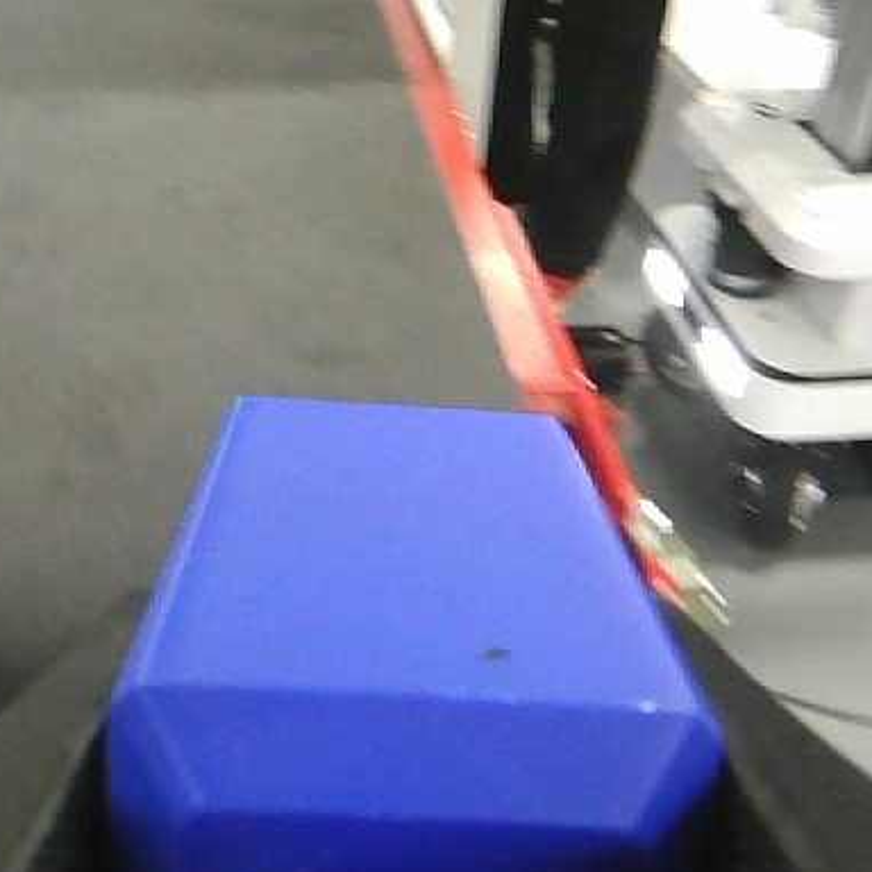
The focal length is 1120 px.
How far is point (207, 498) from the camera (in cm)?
11.1
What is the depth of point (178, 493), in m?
0.508
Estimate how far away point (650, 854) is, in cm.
8.4
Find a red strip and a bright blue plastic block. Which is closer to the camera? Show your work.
Red strip: at (541, 357), depth ≈ 61.7 cm
Bright blue plastic block: at (414, 727), depth ≈ 8.3 cm
Depths: 8.3 < 61.7
Closer: bright blue plastic block
